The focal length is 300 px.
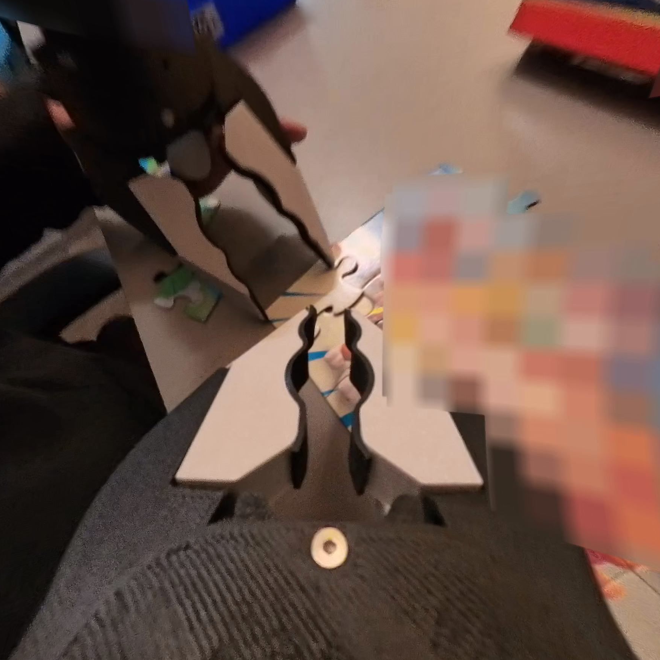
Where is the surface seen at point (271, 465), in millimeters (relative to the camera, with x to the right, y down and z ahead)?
(-13, 30, 66)

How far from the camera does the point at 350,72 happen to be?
318 millimetres

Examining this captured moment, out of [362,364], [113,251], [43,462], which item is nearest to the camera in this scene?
[362,364]

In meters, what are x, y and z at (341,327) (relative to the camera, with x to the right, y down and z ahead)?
(0.007, -0.001, 0.195)

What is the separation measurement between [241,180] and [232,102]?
0.407 ft

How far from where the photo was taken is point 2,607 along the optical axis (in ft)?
0.381

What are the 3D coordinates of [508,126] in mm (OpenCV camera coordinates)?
(135, -152, 233)

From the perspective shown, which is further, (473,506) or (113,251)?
(113,251)

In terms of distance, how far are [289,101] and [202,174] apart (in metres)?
0.191

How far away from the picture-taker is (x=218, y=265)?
182mm

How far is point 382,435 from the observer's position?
0.239ft

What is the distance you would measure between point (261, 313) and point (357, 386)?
0.111m

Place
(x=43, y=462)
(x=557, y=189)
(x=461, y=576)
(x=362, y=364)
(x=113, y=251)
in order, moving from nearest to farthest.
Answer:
1. (x=461, y=576)
2. (x=362, y=364)
3. (x=43, y=462)
4. (x=557, y=189)
5. (x=113, y=251)

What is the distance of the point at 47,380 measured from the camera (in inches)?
7.44

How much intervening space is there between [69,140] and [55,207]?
0.152m

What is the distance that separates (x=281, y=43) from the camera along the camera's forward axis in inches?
15.04

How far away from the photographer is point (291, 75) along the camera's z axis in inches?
13.52

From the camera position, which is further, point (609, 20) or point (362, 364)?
point (609, 20)

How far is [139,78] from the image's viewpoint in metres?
0.148

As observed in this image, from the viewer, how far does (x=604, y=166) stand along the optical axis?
0.198m

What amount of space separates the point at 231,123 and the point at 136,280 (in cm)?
16.3

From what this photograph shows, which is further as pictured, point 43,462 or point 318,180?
point 318,180

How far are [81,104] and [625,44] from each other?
315mm
